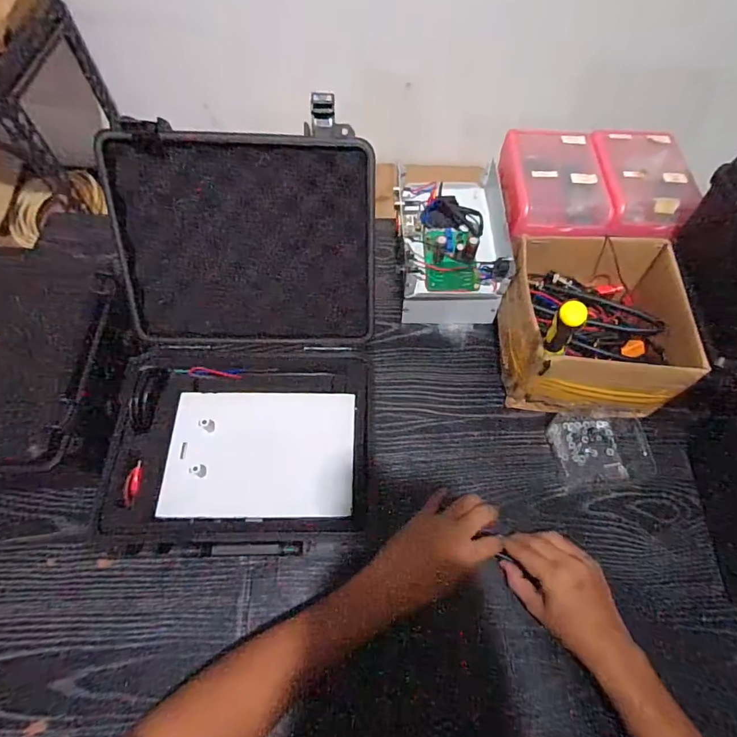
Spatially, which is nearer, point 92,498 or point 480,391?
point 92,498

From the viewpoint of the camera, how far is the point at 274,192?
0.489 m

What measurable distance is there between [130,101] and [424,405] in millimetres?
1187

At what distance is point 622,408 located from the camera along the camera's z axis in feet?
1.859

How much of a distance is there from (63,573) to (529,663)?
20.81 inches

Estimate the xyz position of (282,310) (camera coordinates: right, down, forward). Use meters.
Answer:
(-0.101, -0.068, 0.529)

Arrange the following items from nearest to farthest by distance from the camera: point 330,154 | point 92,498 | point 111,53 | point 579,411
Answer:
point 330,154, point 92,498, point 579,411, point 111,53

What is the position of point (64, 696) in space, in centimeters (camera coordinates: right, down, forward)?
(-31.2, 33.8, 44.3)

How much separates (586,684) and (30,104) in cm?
125.1

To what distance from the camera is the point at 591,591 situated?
0.404 m

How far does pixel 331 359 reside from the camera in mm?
531

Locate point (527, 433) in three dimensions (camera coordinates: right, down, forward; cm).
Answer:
(22.1, 9.1, 58.4)

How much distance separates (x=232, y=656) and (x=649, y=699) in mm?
412

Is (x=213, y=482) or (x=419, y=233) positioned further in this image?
(x=419, y=233)

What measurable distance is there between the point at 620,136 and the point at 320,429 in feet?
2.020

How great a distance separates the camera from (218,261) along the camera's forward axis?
1.693ft

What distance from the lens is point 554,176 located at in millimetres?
605

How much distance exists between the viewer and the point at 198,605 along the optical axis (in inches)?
18.91

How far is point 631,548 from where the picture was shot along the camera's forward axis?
515 mm

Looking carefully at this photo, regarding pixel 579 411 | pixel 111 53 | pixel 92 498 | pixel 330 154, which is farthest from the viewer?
pixel 111 53

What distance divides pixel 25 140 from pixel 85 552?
0.789 metres

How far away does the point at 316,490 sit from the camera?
1.537ft
